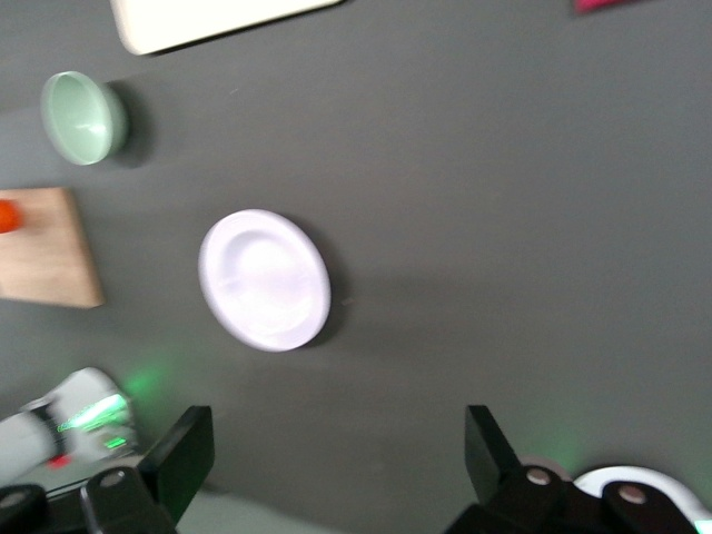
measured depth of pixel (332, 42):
52 centimeters
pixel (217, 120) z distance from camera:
63 centimeters
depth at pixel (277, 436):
80 centimeters
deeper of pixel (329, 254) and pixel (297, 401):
Pixel (297, 401)
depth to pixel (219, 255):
67 centimeters
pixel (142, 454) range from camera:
100 centimeters
